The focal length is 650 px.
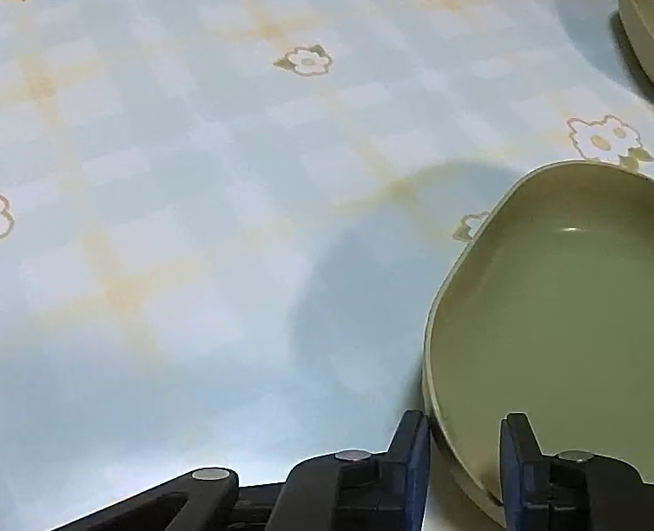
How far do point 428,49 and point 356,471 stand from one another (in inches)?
9.73

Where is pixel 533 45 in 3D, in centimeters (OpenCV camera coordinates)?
(10.8, -12.1, 32.6)

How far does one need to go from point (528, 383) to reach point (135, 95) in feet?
0.616

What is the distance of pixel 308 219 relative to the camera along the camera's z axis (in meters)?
0.229

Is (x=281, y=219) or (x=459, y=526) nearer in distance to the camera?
(x=459, y=526)

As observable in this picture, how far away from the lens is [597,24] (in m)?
0.359

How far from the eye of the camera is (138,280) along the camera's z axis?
8.03 inches

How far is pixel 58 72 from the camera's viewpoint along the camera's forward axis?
25.7 cm

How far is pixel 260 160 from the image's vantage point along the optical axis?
24.3 cm

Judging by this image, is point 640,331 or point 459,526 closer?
point 459,526

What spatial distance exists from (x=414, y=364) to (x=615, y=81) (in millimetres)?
222

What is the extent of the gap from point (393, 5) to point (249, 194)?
6.17 inches

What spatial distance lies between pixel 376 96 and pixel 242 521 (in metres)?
0.216

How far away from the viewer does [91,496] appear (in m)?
0.162

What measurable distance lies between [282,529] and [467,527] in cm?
10.6

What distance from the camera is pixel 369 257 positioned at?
223 mm

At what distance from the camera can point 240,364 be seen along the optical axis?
0.631ft

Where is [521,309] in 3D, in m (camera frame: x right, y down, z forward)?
(0.062, 0.014, 0.200)

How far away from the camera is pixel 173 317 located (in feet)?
0.651

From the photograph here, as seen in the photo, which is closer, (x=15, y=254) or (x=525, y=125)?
(x=15, y=254)

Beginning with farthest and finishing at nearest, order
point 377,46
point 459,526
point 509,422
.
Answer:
point 377,46 → point 459,526 → point 509,422

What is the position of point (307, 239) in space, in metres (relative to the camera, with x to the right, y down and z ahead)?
(-0.007, -0.009, 0.224)

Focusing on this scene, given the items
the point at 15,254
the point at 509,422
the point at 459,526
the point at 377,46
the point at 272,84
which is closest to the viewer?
the point at 509,422
